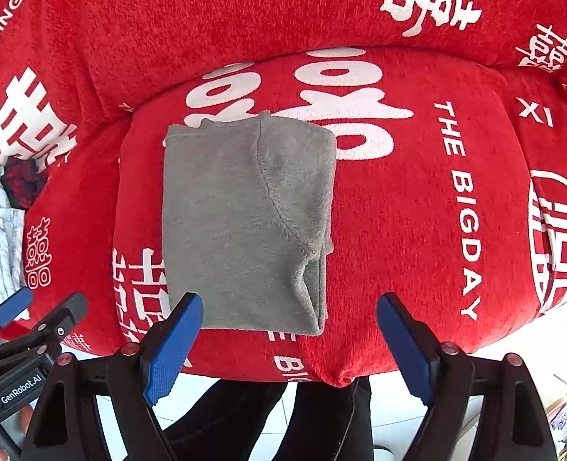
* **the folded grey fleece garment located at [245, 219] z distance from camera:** 291 millimetres
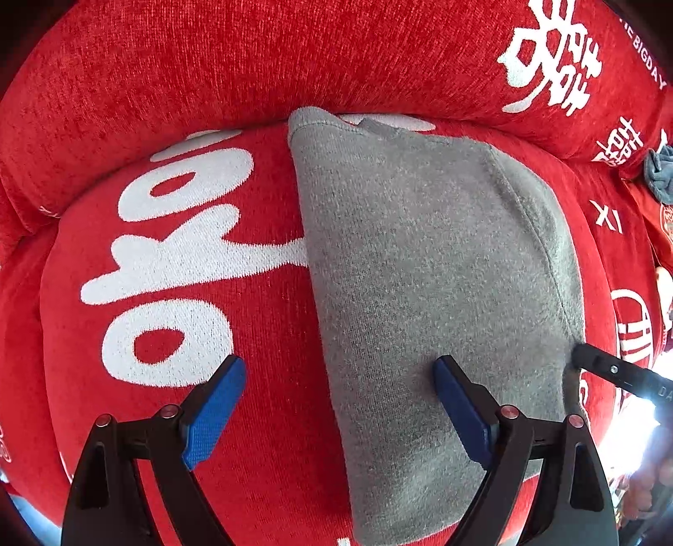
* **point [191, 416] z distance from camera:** 67 millimetres
